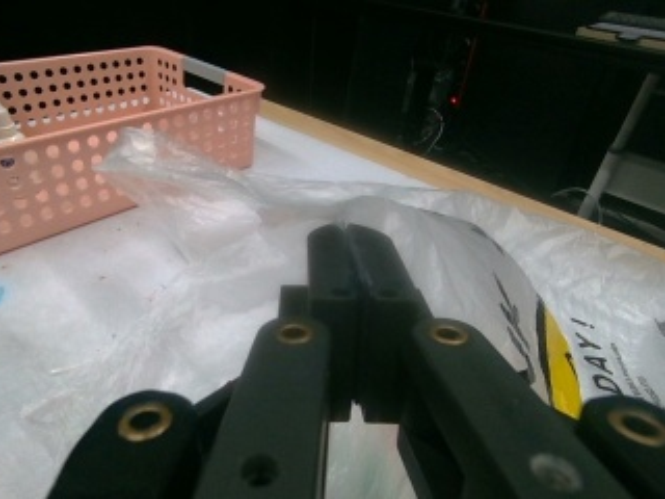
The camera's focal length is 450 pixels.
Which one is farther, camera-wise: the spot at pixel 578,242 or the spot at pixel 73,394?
the spot at pixel 578,242

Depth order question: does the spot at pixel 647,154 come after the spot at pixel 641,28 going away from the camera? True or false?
true

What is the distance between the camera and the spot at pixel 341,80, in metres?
1.686 meters

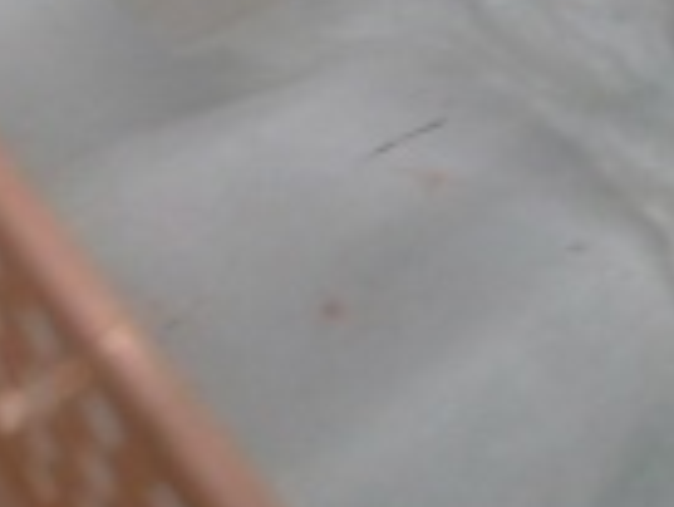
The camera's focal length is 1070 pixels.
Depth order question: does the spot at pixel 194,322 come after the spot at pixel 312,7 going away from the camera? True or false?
false

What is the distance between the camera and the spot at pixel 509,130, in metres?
0.267 meters

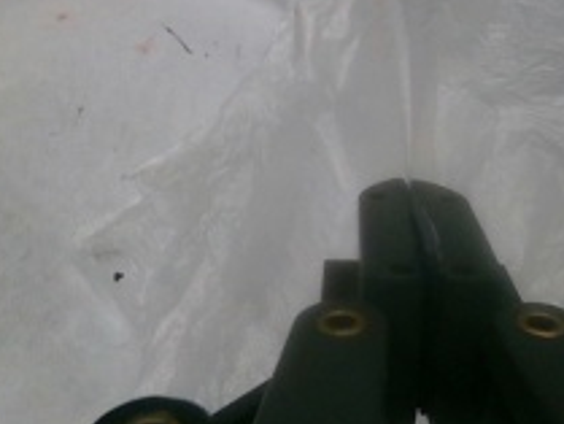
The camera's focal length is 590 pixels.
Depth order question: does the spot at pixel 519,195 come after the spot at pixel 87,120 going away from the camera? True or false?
false

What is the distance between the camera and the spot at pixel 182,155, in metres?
0.194 meters

